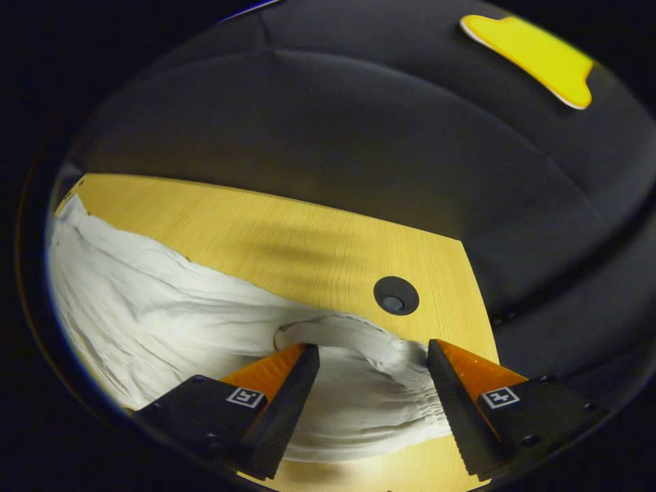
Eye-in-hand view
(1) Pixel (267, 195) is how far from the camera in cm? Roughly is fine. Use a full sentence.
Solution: From the lens, pixel (267, 195) is about 40 cm away.
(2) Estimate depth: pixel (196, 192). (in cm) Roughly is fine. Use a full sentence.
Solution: The distance from the camera to pixel (196, 192) is 37 cm.
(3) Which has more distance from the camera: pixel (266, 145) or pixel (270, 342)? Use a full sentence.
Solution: Of the pair pixel (270, 342) and pixel (266, 145), the one farther out is pixel (266, 145).
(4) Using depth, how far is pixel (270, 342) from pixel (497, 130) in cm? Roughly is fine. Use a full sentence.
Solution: The distance from pixel (270, 342) to pixel (497, 130) is 40 cm.
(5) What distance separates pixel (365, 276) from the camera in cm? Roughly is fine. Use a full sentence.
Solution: Pixel (365, 276) appears at a camera distance of 32 cm.
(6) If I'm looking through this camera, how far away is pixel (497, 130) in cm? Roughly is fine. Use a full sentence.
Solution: In this image, the depth of pixel (497, 130) is roughly 19 cm.
